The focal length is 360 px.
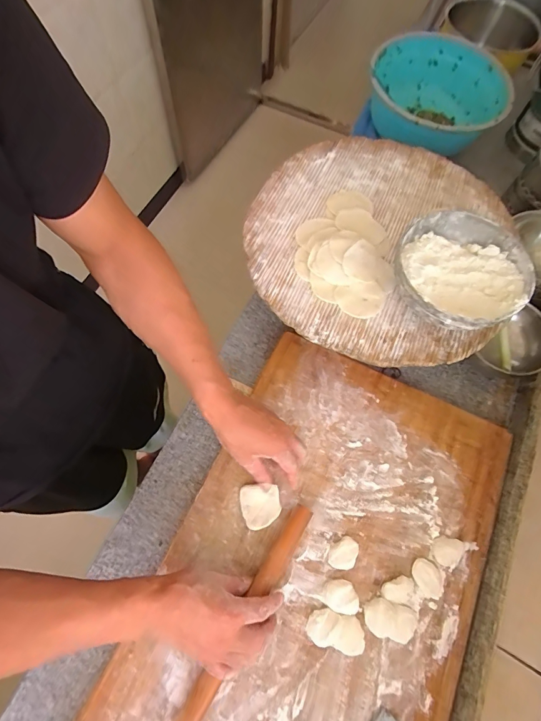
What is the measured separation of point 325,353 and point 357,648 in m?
0.396

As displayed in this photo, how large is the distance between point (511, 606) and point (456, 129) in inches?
30.53

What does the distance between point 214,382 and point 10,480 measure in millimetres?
300

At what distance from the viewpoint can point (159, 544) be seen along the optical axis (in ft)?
1.647

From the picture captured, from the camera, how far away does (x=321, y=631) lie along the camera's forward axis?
0.447 m

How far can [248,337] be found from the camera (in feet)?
2.060

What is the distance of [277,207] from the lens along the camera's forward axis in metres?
0.581

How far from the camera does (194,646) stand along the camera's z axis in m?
0.390

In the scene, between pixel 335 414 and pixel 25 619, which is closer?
pixel 25 619

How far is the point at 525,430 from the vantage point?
543mm

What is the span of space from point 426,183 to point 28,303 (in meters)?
0.615

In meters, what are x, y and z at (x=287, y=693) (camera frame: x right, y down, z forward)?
(0.020, 0.399, 0.429)

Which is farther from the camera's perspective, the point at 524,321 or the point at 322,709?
the point at 524,321

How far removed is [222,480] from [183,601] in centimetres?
15.7

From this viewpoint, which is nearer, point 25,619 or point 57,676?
point 25,619

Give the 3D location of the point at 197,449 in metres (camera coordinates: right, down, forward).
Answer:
(-0.112, 0.137, 0.550)

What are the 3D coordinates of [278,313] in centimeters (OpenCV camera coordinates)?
(1.2, -6.7, 50.6)

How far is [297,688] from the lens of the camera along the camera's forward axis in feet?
1.414

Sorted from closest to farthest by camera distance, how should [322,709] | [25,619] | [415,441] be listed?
[25,619] → [322,709] → [415,441]

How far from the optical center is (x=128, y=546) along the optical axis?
50.4 centimetres

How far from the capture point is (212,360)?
0.432 m

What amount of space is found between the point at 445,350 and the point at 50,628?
1.761 feet

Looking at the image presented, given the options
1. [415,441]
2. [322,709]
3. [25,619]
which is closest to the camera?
[25,619]
